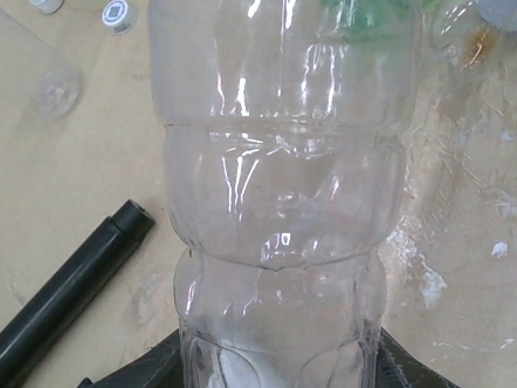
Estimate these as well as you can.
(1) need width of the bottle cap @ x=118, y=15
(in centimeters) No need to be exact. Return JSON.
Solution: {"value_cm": 3}
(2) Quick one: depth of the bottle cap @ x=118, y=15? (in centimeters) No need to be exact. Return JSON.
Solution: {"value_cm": 42}
